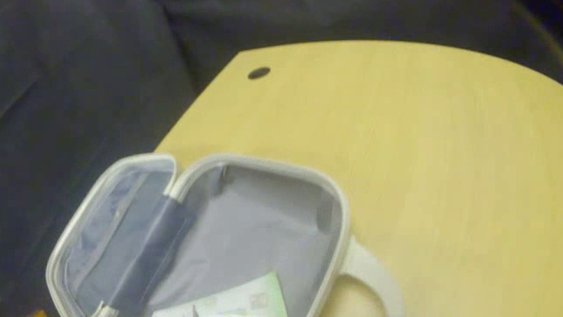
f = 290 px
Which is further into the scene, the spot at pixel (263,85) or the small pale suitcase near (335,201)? The spot at pixel (263,85)
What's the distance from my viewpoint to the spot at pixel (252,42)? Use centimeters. Around 82.4 cm
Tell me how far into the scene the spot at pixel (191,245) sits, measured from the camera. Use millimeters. Around 304 mm
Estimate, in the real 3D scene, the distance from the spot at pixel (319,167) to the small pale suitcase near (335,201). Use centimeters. Around 10.2 cm
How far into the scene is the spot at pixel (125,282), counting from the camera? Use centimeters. Around 23.0 cm
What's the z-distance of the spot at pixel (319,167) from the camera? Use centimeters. Around 34.4 cm
